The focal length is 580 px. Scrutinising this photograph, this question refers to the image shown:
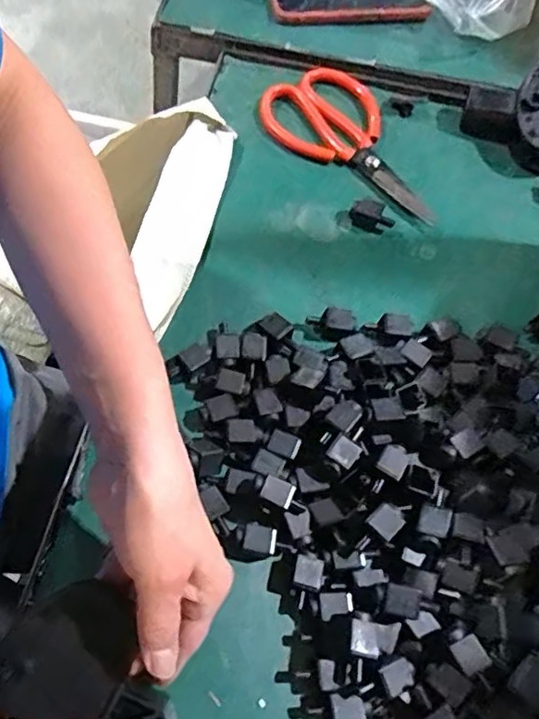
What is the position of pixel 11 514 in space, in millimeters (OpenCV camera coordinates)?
(-200, 121, 412)

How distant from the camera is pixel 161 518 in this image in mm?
255

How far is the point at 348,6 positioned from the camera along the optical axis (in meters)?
0.673

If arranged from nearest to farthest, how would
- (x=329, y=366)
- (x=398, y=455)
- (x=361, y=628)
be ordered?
(x=361, y=628), (x=398, y=455), (x=329, y=366)

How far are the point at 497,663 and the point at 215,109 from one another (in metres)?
0.489

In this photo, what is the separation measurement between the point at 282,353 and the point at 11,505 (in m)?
0.239

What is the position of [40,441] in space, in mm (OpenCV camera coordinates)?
(-188, 68, 445)

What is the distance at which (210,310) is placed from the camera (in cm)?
44.8

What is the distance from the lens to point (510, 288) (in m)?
0.503

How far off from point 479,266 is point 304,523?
269 mm

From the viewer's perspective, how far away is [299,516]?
37.4 cm

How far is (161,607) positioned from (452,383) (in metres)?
0.279

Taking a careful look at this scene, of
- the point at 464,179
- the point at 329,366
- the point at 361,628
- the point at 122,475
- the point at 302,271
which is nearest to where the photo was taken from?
the point at 122,475

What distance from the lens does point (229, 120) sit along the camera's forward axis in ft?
1.818

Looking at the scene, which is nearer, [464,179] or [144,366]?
[144,366]

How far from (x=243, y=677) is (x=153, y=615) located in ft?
0.376

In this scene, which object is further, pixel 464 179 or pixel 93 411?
pixel 464 179

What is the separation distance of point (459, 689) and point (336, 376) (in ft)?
0.679

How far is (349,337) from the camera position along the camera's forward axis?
0.451 metres

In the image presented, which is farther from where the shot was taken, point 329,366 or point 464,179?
point 464,179

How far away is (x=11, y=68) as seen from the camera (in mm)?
308

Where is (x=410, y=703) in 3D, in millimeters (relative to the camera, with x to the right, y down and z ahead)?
(79, 199, 334)

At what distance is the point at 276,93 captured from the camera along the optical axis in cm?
56.4
